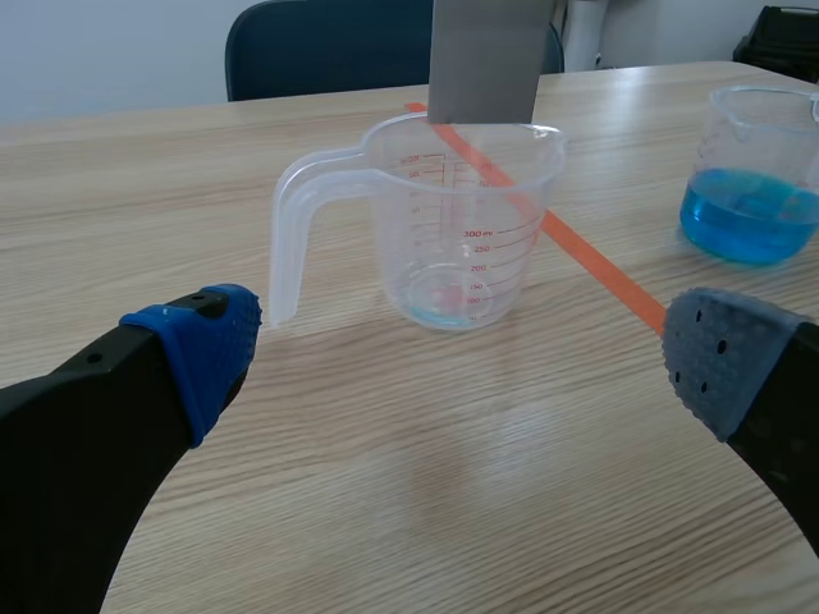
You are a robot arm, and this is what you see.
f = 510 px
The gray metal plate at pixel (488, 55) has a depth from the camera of 7.4 inches.
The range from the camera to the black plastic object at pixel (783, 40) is 69.4 inches.
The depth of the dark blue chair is 24.9 inches.
